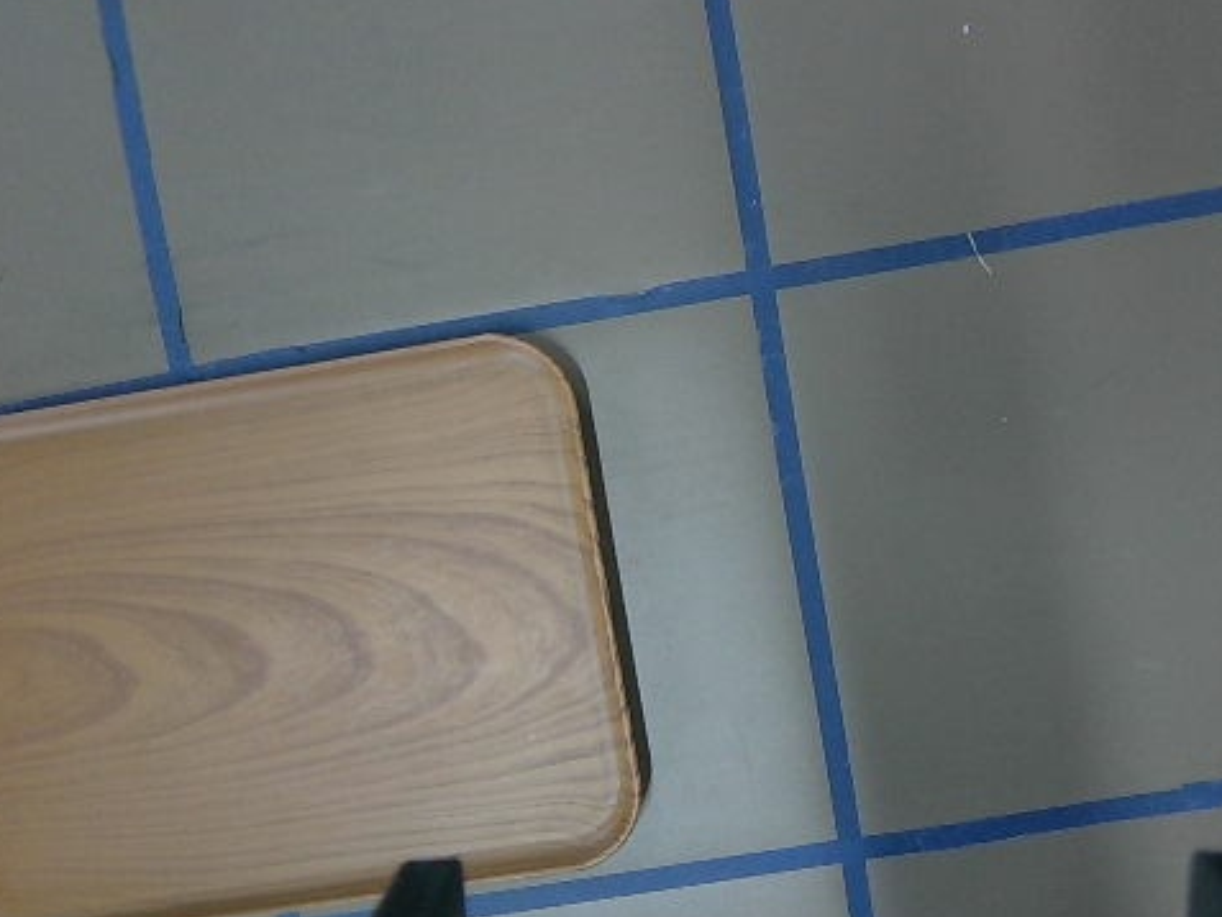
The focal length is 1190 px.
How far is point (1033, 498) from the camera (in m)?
0.49
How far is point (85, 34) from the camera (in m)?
0.48
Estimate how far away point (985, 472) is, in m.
0.49
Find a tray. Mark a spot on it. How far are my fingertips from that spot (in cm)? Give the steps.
Where the fingertips would meet: at (819, 886), depth ≈ 16.0 cm
Tray: at (254, 641), depth ≈ 49.9 cm
Ahead = object depth − fingertip depth = 49.9 − 16.0 = 33.9 cm
Right of the fingertips ≈ -21.1 cm
Down from the fingertips ≈ 1.9 cm
Total distance = √(ahead² + right² + down²) = √(33.9² + (-21.1)² + 1.9²) = 40.0 cm
